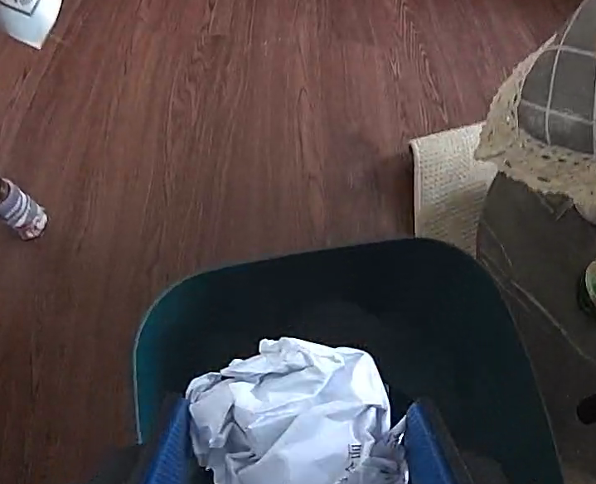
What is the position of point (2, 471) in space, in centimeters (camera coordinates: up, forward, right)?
(-25.1, 45.7, -33.3)

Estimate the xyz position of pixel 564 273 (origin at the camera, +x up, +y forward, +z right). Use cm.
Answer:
(-2.9, 49.1, 28.3)

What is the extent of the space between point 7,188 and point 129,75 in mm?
317

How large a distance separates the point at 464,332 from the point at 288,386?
0.253m

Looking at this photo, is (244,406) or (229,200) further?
(229,200)

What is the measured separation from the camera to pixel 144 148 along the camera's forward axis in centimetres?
69.3

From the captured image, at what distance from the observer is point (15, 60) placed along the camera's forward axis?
0.781m

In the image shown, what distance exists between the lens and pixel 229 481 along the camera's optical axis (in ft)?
0.348

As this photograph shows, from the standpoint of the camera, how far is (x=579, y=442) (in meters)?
0.402

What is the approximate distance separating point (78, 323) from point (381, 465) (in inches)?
20.87

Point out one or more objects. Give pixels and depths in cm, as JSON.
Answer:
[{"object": "dark teal plastic bin", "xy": [510, 358], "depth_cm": 28.9}]

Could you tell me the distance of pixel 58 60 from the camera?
0.782 metres

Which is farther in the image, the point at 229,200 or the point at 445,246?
the point at 229,200

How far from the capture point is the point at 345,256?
1.010 ft

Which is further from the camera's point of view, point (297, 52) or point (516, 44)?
point (516, 44)

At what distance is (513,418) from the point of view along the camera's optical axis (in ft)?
0.945

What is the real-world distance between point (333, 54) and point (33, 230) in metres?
0.553

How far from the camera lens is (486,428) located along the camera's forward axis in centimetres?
32.1
